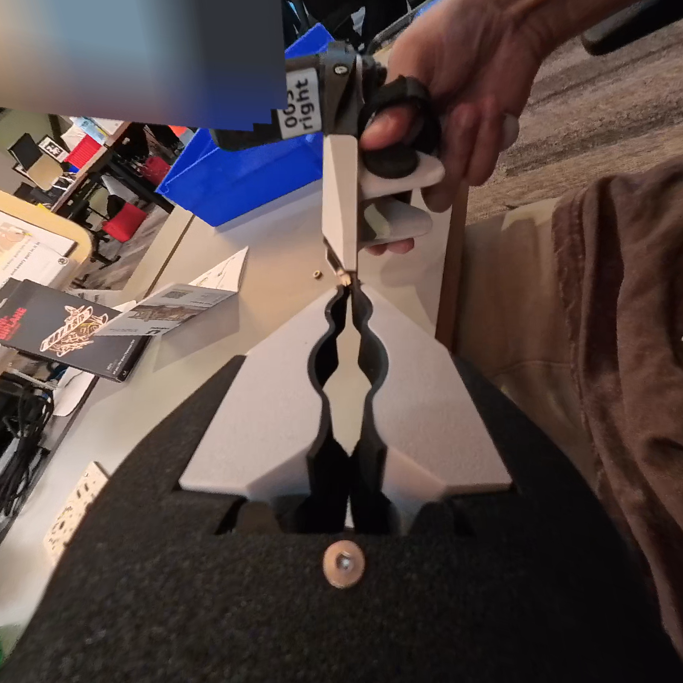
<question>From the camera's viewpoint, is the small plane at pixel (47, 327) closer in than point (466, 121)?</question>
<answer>No</answer>
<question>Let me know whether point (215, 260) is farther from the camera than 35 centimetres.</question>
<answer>Yes</answer>
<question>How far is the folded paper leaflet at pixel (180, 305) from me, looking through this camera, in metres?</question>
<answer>0.427 metres</answer>
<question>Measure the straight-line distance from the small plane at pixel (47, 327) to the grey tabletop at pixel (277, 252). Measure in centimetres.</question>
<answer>34.9 centimetres</answer>
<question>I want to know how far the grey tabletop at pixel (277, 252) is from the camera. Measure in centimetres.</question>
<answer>42.8 centimetres</answer>
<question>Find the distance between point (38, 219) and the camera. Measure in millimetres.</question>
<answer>558 millimetres</answer>
